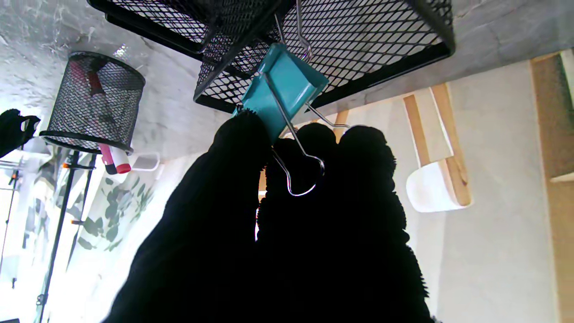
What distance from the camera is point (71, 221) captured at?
109.3 cm

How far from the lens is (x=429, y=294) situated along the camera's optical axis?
19.2 centimetres

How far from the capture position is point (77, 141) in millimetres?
290

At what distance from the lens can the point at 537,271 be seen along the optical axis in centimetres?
15.7

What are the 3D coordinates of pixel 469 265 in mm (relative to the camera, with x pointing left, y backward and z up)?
(-143, -183, -76)

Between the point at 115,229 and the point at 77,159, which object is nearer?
the point at 115,229

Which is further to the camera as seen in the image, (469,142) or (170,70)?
(170,70)

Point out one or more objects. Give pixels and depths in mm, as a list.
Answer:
- teal binder clip (282,88): 112 mm

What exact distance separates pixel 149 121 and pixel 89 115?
21.6 centimetres

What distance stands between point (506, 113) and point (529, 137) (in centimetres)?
2.9

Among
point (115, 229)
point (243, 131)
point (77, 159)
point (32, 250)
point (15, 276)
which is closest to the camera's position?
point (243, 131)

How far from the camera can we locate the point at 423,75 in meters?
0.246

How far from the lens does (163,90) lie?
0.339 meters

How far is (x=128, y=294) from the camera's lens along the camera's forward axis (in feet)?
0.210

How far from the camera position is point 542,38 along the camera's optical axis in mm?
184

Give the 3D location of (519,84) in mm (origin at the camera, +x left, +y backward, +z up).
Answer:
(-209, -211, 71)

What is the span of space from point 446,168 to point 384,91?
0.363ft

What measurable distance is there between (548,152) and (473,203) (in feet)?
0.201
